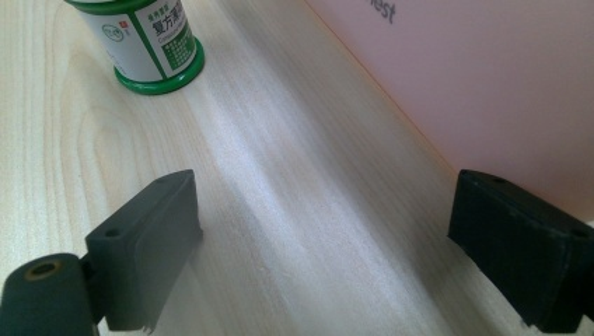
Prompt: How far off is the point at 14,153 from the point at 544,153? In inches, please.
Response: 6.9 inches.

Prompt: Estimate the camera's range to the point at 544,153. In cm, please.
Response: 7.6 centimeters.

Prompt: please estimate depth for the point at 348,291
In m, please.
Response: 0.092 meters.

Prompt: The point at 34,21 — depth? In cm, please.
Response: 15.4 centimeters.

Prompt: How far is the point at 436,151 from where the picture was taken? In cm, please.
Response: 11.4 centimeters.

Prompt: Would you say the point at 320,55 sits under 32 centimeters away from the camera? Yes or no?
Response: Yes.

